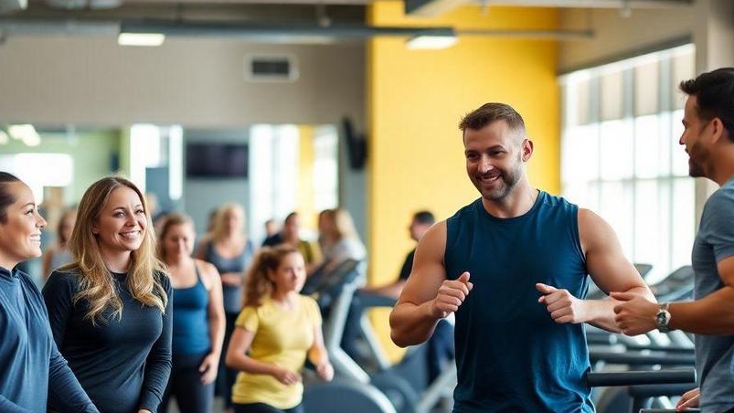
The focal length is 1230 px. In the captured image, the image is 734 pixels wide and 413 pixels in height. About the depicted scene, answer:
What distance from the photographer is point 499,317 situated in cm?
288

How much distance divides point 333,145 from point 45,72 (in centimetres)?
394

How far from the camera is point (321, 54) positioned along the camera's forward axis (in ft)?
41.1

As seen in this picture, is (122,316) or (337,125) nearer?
(122,316)

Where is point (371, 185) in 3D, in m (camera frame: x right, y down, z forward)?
(0.04, -0.19, 11.51)

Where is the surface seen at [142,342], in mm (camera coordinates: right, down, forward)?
(-617, 373, 3337)

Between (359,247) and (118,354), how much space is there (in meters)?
6.23

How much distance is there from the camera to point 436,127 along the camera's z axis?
455 inches

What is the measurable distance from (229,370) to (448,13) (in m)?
4.85

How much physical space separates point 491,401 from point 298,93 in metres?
9.73

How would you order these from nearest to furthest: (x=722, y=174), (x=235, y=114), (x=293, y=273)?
(x=722, y=174)
(x=293, y=273)
(x=235, y=114)

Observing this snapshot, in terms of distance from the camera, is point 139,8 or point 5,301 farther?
point 139,8

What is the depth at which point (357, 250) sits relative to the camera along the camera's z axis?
940 centimetres

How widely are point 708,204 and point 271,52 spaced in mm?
10097

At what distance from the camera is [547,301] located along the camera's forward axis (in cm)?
265

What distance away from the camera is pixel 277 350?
512 cm

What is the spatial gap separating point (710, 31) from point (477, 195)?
2641mm

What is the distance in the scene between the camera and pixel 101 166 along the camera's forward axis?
12770 millimetres

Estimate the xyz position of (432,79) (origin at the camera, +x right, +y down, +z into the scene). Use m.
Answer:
(0.62, -1.19, 11.55)

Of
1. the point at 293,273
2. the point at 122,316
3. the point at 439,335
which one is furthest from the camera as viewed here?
the point at 439,335

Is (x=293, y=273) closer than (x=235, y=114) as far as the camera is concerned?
Yes

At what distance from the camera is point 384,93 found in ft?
37.6

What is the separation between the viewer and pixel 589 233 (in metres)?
2.91
